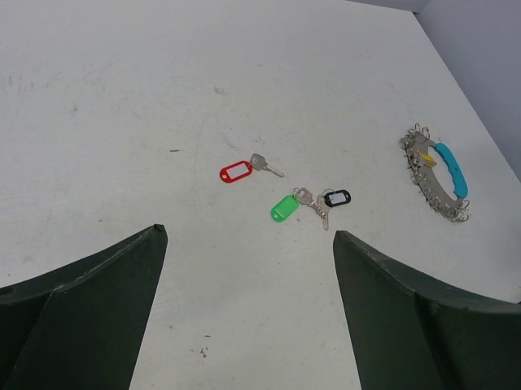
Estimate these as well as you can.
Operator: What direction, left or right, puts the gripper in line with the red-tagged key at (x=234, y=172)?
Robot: left
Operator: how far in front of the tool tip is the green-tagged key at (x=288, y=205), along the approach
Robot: roughly 18.7 centimeters
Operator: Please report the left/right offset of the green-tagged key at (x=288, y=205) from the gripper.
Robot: 4.2 centimeters right
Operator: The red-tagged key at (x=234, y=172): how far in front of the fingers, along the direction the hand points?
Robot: roughly 21.3 centimeters
